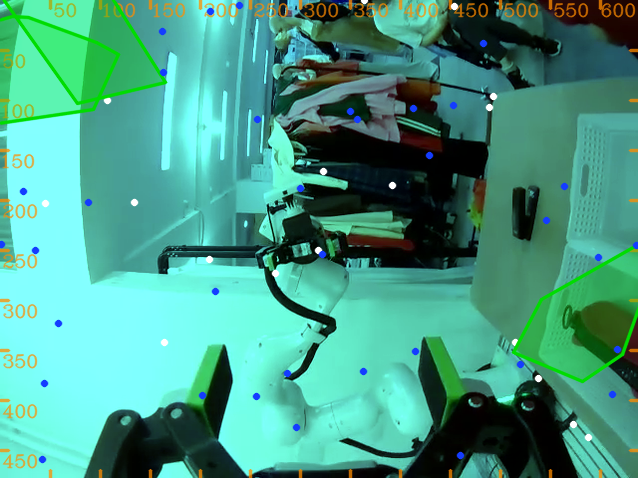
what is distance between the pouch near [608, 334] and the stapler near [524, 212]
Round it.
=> roughly 0.4 meters
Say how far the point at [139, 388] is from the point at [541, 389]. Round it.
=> roughly 1.9 meters
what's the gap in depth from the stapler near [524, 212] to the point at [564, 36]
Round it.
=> roughly 0.6 meters
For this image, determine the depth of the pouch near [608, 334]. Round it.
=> roughly 0.4 meters
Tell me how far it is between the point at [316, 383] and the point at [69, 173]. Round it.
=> roughly 1.6 meters
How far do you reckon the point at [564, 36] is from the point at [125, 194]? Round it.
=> roughly 2.7 meters
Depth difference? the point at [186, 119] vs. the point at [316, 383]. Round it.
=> roughly 1.5 meters
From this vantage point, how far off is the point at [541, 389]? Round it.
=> roughly 0.8 meters
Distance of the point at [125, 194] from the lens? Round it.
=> roughly 2.1 meters
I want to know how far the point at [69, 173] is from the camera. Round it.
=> roughly 1.5 meters
